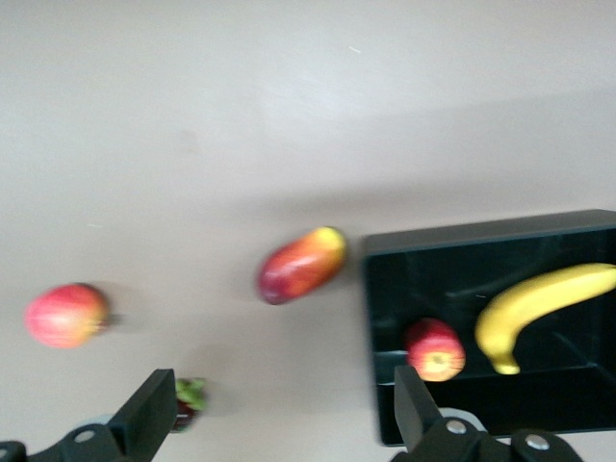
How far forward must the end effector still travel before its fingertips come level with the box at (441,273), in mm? 319mm
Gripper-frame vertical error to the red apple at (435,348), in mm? down by 98mm
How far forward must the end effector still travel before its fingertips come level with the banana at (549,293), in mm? 272mm
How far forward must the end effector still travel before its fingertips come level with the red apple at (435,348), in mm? 273mm
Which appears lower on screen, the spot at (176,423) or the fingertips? the spot at (176,423)
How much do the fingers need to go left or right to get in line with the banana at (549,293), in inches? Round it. right by 11in
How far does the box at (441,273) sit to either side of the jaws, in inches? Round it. right by 7in
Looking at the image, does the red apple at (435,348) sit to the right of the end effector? yes
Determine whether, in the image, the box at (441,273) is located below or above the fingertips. above
